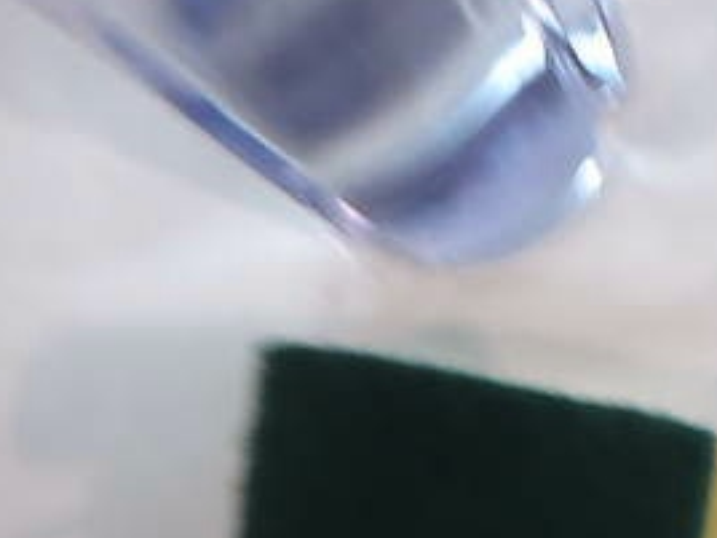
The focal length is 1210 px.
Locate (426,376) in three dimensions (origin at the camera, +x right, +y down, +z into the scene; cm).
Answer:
(1.0, 1.6, 17.8)

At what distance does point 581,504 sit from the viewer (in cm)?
16.5

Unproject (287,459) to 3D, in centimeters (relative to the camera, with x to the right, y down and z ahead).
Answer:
(-1.1, 2.8, 18.3)

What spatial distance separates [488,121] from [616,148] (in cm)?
4.1

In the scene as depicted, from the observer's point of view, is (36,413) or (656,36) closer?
(656,36)

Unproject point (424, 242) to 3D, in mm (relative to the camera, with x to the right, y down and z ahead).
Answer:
(11, -4, 204)

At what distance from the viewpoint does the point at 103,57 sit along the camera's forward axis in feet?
0.824

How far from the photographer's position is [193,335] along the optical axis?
0.229 meters

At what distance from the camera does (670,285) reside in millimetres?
196

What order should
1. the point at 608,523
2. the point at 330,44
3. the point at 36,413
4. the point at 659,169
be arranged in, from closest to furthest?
the point at 330,44 < the point at 608,523 < the point at 659,169 < the point at 36,413

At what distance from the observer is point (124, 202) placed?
241 millimetres

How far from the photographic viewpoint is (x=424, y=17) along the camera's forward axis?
0.476 ft

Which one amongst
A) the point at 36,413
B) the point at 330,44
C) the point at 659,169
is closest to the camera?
the point at 330,44

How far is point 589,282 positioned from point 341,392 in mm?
48

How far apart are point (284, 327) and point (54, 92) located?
71 millimetres

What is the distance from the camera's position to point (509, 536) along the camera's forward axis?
16.8cm

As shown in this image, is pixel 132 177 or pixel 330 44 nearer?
pixel 330 44

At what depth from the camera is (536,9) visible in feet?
0.543

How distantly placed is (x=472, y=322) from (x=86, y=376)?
0.076 meters

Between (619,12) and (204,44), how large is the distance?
0.100 m

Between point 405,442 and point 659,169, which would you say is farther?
point 659,169

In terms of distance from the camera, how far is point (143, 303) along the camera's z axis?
0.235 metres
